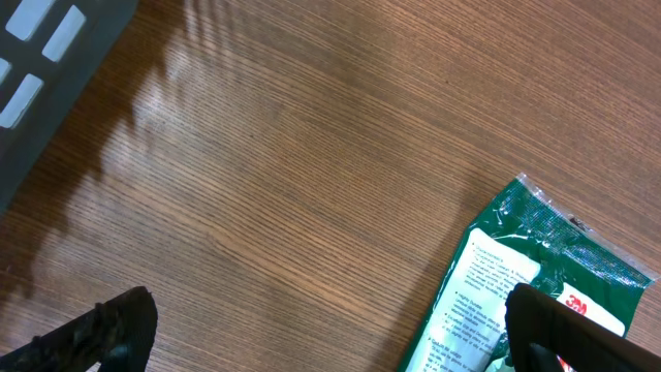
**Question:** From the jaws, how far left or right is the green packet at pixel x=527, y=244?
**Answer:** right by 0.133 m

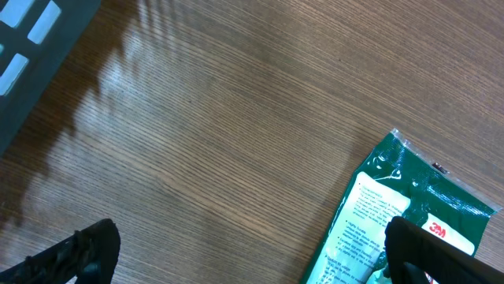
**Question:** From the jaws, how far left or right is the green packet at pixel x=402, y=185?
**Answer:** right by 0.134 m

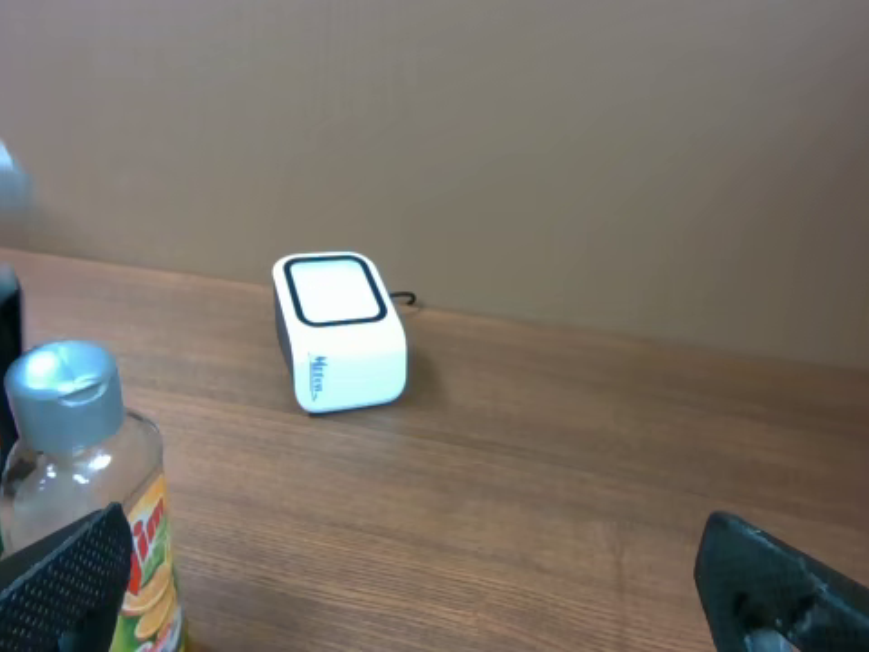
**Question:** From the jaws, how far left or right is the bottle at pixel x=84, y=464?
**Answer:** left by 0.105 m

